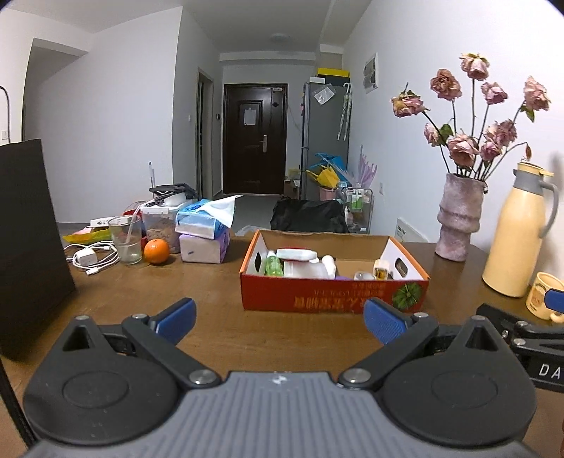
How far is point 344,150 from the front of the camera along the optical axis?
120.03 inches

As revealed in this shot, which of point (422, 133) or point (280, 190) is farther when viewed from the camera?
point (280, 190)

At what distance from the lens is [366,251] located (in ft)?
2.076

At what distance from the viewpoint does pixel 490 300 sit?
1.456 feet

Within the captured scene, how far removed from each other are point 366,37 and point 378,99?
2.819 feet

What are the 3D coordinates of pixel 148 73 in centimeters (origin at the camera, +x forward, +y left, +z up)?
(225.3, 147.4, 179.2)

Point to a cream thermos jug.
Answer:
(516, 233)

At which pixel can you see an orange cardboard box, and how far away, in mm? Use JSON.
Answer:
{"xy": [328, 294], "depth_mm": 420}

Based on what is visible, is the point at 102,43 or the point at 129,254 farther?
the point at 102,43

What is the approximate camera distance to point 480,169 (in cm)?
53.2

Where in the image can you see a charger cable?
[92, 257]

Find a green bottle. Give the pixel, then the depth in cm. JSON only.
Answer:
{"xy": [273, 265], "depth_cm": 53.9}

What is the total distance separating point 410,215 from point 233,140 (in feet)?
12.903

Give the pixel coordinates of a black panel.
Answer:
(28, 243)

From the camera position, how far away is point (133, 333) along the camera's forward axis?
76 mm

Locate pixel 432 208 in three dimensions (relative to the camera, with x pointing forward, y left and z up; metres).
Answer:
(1.220, -0.796, 0.138)

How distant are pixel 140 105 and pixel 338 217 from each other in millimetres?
2433

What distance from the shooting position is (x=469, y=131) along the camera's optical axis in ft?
2.787

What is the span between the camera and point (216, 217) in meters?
0.582

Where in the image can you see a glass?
(126, 240)

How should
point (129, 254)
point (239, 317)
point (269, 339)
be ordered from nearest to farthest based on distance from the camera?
point (269, 339) < point (239, 317) < point (129, 254)

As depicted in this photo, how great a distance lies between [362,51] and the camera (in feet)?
7.199

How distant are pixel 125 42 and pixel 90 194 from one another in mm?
1950
